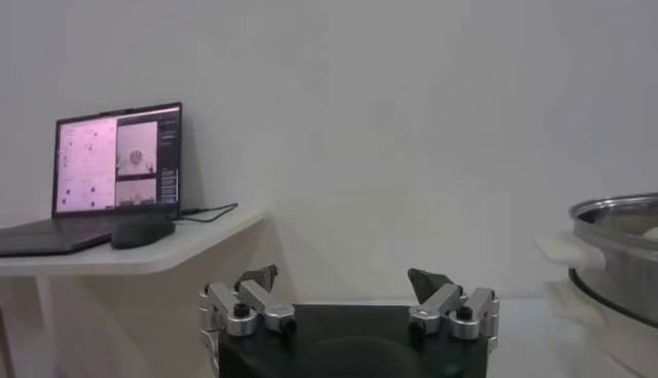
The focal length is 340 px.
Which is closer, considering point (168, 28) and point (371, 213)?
point (371, 213)

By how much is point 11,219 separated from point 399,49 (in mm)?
1111

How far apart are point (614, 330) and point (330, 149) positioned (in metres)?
0.520

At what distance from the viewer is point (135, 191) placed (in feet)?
2.506

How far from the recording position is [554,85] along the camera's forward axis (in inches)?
23.36

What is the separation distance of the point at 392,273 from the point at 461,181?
231 mm

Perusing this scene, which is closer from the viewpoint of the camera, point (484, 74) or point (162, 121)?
point (484, 74)

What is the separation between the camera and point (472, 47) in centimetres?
62.0

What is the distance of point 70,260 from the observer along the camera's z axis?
46.4cm

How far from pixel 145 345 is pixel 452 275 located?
2.538 ft

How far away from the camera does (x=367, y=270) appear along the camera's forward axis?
0.708 meters

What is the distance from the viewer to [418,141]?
659 mm

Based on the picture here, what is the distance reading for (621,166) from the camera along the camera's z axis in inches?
22.86

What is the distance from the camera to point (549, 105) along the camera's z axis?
0.599m

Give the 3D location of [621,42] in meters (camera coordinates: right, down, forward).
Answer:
(0.488, -0.248, 0.562)

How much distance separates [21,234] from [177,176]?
29.8cm

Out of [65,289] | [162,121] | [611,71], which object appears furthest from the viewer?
[65,289]

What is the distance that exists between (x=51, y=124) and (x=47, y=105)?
51 millimetres

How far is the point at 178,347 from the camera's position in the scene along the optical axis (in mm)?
834

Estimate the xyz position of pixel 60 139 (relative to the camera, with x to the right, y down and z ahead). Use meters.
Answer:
(-0.674, -0.128, 0.833)

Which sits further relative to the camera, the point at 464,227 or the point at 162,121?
the point at 162,121

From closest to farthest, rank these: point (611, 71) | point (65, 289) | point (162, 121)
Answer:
point (611, 71) → point (162, 121) → point (65, 289)

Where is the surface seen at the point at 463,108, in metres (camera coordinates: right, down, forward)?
(0.249, -0.154, 0.634)
